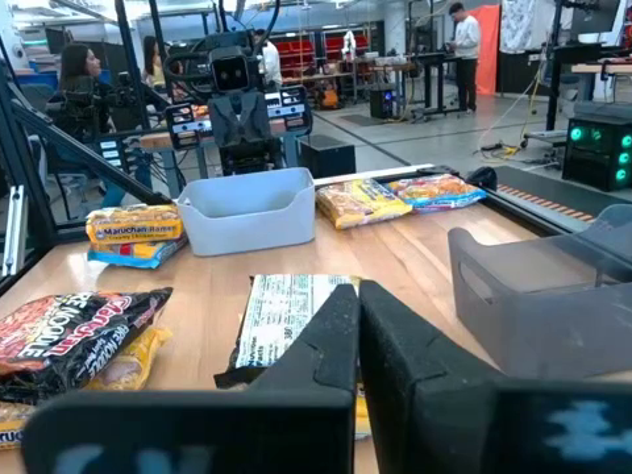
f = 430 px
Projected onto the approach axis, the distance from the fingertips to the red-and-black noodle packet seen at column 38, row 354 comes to 15.4 cm.
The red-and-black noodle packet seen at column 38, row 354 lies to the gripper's left.
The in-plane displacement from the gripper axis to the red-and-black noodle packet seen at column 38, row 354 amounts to 19.7 cm to the left and 12.4 cm down.
